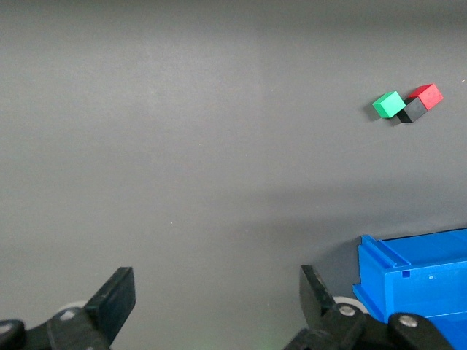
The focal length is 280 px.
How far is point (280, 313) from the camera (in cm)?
64.2
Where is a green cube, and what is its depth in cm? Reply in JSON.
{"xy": [390, 103], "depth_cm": 52.0}
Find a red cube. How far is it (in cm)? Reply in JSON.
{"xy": [428, 94], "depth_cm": 52.0}
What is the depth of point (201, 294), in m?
0.63
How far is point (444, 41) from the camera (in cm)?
53.4
